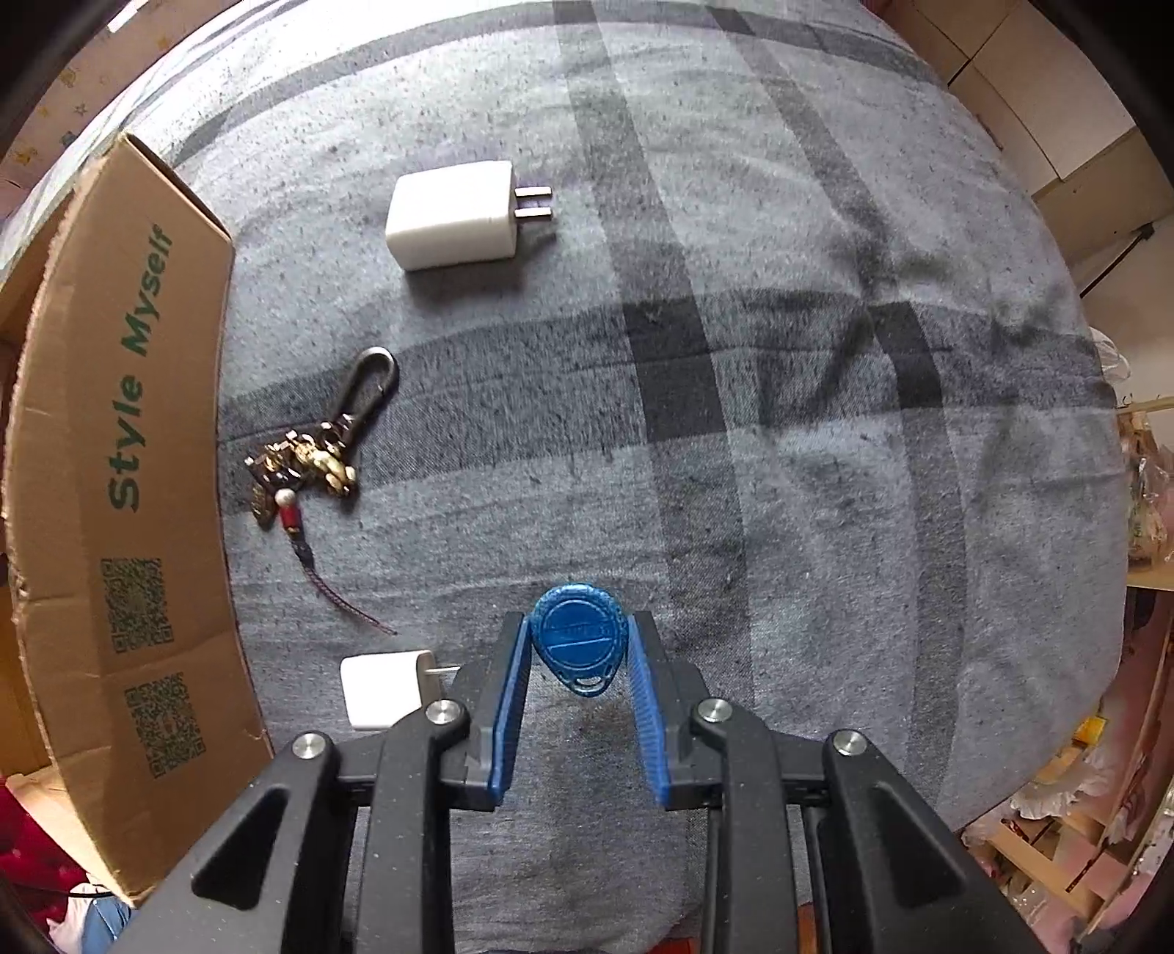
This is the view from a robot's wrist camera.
Prompt: Is the gripper opening of 50 millimeters wide enough to fit around the blue key fob? Answer in JSON.
Response: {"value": true}

Prompt: Using the wrist camera's axes, express the position of the blue key fob at pixel (577, 621) relative to the white charger at pixel (454, 213) as left/right, up/down and forward/back distances. Use millimeters. Positive means left and down and forward. Answer in JSON.
Response: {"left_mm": -46, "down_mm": 140, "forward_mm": -23}

